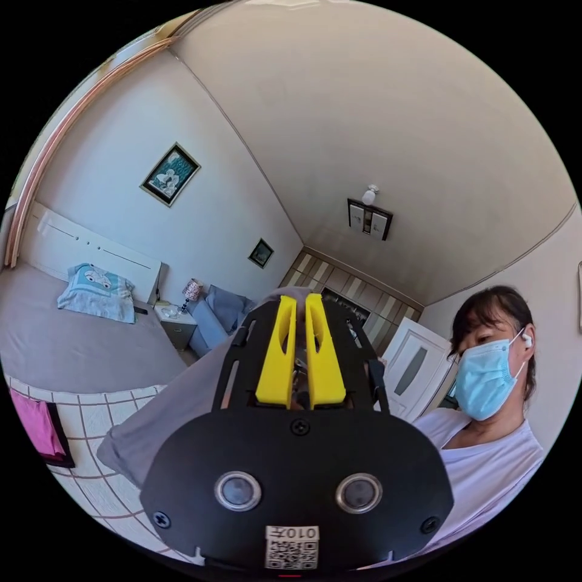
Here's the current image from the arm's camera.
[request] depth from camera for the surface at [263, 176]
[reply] ~3492mm
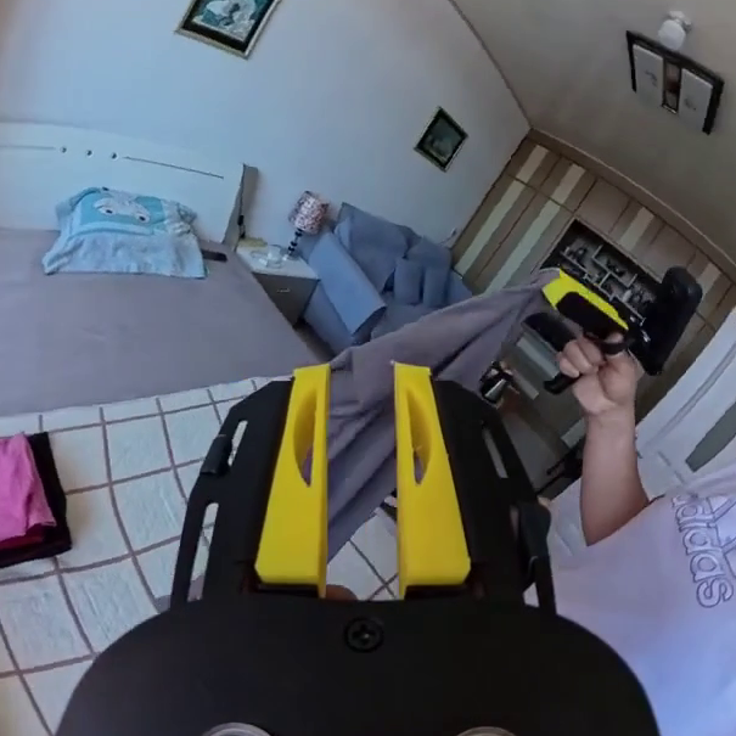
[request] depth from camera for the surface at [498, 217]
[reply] ~5698mm
